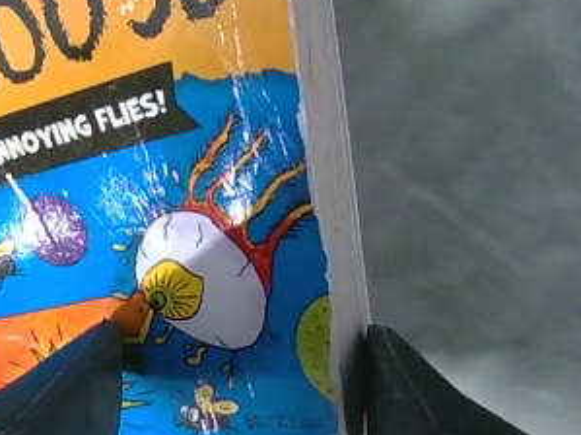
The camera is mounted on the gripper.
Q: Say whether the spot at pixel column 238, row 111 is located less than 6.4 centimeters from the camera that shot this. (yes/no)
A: no
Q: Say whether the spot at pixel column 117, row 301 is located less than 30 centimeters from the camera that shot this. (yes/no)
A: yes
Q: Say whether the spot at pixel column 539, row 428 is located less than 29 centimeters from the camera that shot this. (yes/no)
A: yes
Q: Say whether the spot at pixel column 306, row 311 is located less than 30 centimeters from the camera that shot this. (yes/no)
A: yes
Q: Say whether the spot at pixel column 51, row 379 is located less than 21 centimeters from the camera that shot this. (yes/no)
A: yes
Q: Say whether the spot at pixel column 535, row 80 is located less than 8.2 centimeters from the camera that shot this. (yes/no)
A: no
